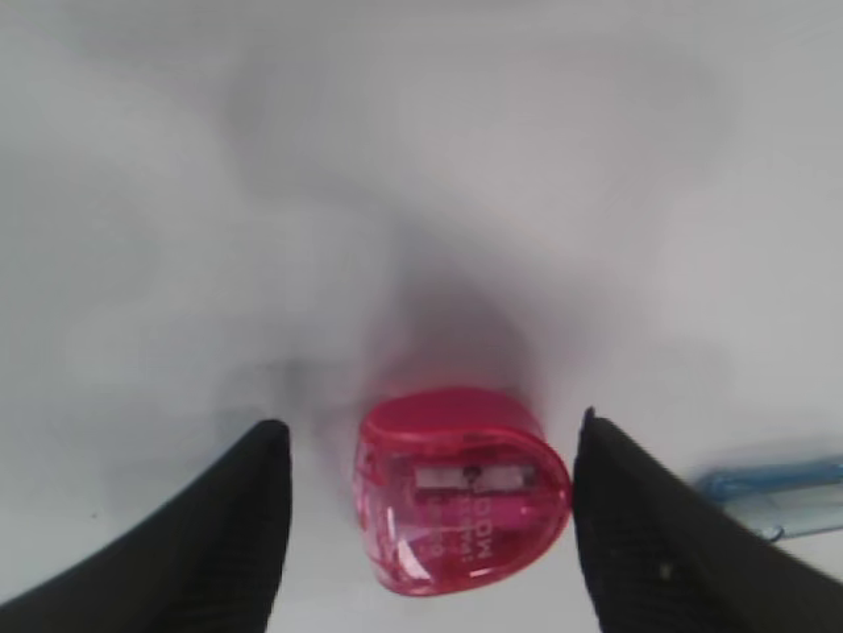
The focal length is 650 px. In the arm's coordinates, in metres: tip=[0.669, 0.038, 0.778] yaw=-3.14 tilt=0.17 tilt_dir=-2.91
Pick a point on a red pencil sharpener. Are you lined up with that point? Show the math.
Red pencil sharpener: at (464, 493)
Going straight down, the gripper lands at: (434, 465)
Error right in the picture: about 0.004 m
Error up in the picture: about -0.003 m
Picture right, in the arm's axes = (cos(yaw), sin(yaw)) = (cos(-3.14), sin(-3.14)) = (-1.000, -0.002)
Picture up, in the arm's axes = (-sin(yaw), cos(yaw)) = (0.002, -1.000)
Move = error right * picture right + error up * picture up = 0.004 * (-1.000, -0.002) + (-0.003) * (0.002, -1.000) = (-0.004, 0.003) m
New position = tip + move = (0.669, 0.038) + (-0.004, 0.003) = (0.665, 0.041) m
Length of the move = sqrt((-0.004)^2 + 0.003^2) = 0.005 m
Lined up (within 0.02 m)? 0.005 < 0.02, so yes
